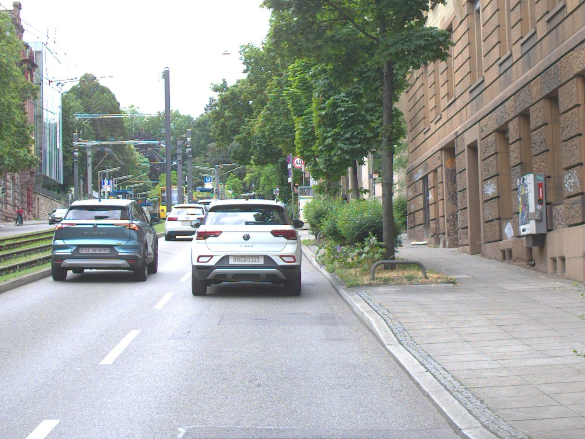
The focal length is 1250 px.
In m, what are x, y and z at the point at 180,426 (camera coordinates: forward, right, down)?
(8.59, -0.77, 1.41)

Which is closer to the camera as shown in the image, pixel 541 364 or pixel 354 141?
pixel 541 364

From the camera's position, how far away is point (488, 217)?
29.0m

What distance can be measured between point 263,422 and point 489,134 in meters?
19.7

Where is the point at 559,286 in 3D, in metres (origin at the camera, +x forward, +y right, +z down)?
(18.99, 4.02, 1.01)

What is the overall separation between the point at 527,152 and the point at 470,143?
21.7 feet

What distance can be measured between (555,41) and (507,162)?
14.4 feet

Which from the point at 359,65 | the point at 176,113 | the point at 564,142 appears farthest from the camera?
the point at 176,113

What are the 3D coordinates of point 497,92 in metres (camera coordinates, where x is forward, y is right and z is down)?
(27.40, 4.46, -2.76)

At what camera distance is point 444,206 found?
3527 centimetres

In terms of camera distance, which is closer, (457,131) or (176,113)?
(457,131)

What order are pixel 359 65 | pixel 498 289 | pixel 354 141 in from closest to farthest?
pixel 498 289, pixel 359 65, pixel 354 141

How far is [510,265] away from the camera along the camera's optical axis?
24.5 meters

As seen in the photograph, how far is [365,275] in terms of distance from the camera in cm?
2133

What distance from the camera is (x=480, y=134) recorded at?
1135 inches

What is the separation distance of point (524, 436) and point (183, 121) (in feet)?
217

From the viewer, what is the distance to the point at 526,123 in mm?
23835

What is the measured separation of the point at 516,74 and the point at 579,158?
6.06 m

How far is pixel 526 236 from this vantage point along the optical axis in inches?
953

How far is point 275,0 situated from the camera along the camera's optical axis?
21204 millimetres

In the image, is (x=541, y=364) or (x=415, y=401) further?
(x=541, y=364)

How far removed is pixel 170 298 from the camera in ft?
64.8

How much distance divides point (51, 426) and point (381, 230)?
45.9 ft
